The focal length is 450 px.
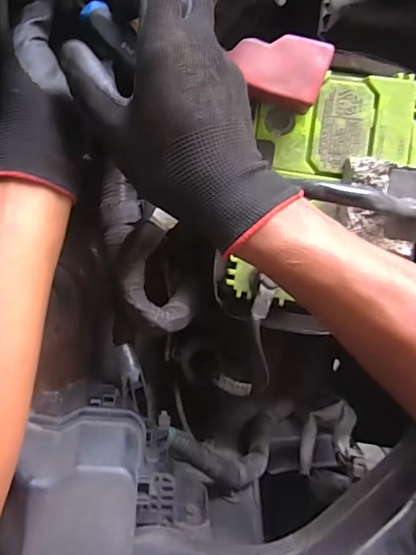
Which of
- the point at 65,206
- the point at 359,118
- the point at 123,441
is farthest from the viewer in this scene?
the point at 359,118

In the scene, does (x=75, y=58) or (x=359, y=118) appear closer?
(x=75, y=58)

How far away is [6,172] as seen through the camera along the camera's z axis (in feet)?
0.82

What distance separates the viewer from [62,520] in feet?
0.93

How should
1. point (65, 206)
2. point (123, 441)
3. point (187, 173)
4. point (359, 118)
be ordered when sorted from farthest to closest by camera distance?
1. point (359, 118)
2. point (123, 441)
3. point (65, 206)
4. point (187, 173)

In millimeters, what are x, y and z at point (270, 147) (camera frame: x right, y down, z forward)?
(49, -105, 350)

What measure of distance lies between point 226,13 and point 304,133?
15.6 cm

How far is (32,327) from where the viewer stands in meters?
0.27

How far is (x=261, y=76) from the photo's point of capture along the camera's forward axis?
31.3 cm

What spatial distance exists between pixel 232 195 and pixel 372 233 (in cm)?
14.2

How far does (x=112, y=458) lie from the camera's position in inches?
11.86

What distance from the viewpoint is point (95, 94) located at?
0.24 metres

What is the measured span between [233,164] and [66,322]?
0.26m

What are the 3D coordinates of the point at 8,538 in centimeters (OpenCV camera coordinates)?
(-12.0, 14.9, 28.9)

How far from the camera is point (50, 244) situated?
0.887 ft

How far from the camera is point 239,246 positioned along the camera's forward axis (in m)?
0.25

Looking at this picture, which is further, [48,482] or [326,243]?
[48,482]

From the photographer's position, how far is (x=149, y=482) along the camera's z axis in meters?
0.34

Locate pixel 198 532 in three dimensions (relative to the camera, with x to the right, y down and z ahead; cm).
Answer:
(-1.2, 17.4, 37.3)

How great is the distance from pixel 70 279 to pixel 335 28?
1.133ft

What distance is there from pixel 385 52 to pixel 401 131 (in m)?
0.10

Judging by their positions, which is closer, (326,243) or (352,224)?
(326,243)

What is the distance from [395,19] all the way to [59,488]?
43.2cm
